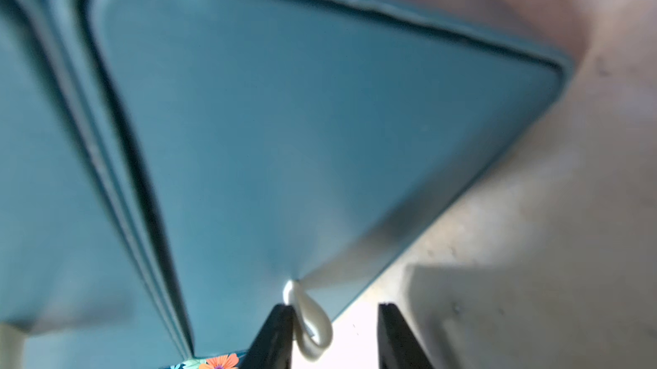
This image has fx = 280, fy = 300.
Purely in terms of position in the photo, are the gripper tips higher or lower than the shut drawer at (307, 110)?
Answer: lower
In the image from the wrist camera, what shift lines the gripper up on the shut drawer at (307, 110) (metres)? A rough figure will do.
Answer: left: 0.00 and up: 0.07
